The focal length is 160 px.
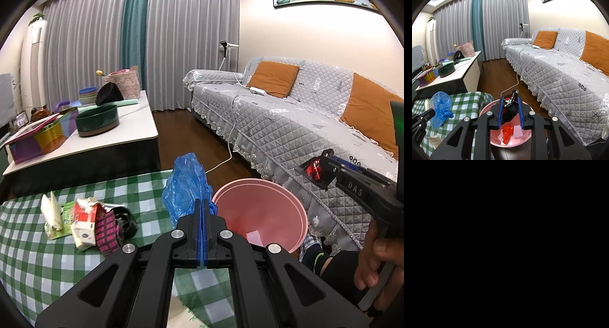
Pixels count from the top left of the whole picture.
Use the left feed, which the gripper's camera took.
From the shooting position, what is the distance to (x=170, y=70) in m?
1.807

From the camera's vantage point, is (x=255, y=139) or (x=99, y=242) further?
(x=255, y=139)

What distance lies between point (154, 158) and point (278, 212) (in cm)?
38.5

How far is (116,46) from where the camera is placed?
132.5 cm

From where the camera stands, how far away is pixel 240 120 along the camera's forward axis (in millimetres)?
874

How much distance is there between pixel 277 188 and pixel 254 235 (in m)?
0.193

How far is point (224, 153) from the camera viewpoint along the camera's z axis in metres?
1.137

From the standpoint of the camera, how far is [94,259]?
17.6 centimetres

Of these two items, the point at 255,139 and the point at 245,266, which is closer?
the point at 245,266

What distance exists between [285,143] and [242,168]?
1.358 feet

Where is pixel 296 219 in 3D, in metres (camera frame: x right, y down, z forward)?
(0.249, 0.144, 0.340)

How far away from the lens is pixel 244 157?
3.036 feet

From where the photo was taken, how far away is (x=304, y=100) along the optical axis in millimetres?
1009

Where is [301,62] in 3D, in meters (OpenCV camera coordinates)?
(0.887, -0.909, 0.952)

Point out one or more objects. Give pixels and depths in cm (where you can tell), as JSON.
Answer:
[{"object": "green-white checked counter", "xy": [30, 252]}, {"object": "crumpled blue plastic bag", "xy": [186, 186], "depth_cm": 13.9}]

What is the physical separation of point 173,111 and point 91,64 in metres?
1.403

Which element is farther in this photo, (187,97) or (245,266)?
(187,97)

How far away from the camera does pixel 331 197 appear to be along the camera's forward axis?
40.4 cm
